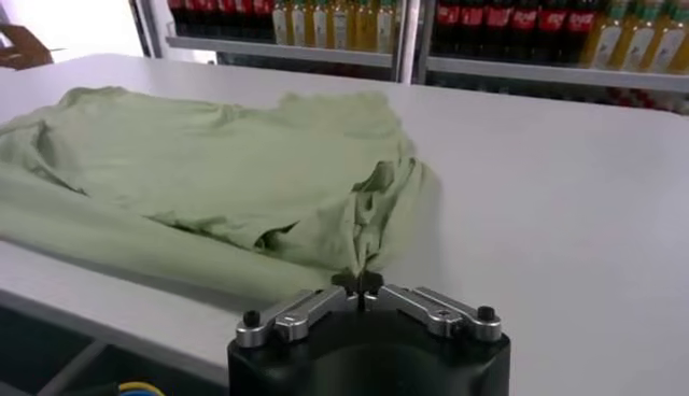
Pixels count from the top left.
the spot at [570, 51] depth (from camera)	39.6 inches
depth offset the spot at [281, 61] relative to the spot at [328, 56]	11.0 inches
measured distance the spot at [454, 110] to the spot at [328, 56]	29.4 inches
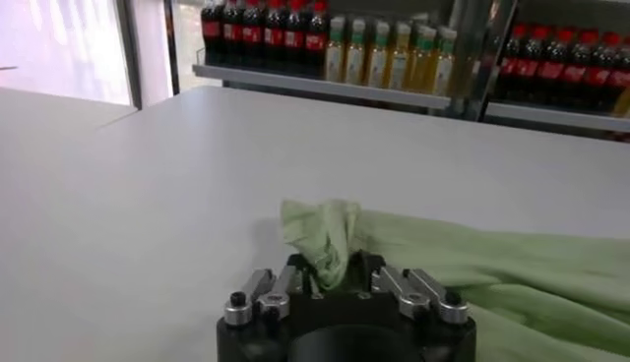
the spot at [36, 82] depth (from camera)	74.8 inches
measured distance the spot at [102, 49] to the spot at [78, 85]	11.9 inches
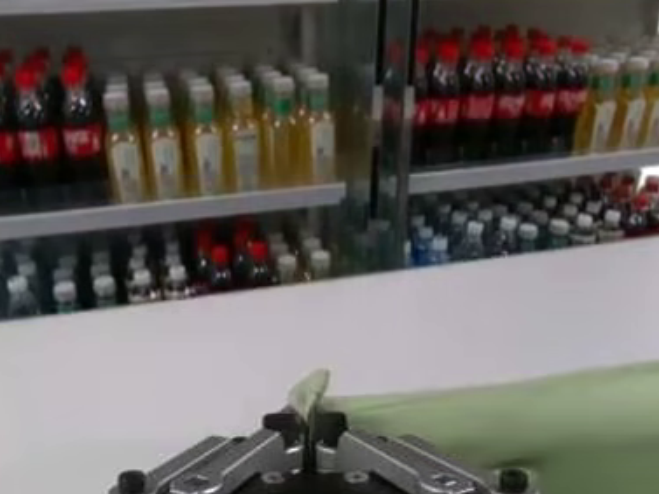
the spot at [465, 49] depth (from camera)	46.7 inches
measured distance the spot at [465, 49] to the spot at [513, 213]	18.1 inches
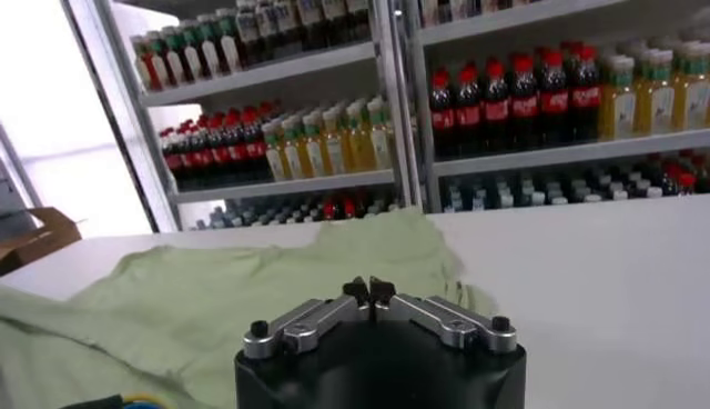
the spot at [57, 57] depth (from camera)	80.1 inches
measured distance the spot at [625, 383] to the spot at [638, 121]	34.6 inches
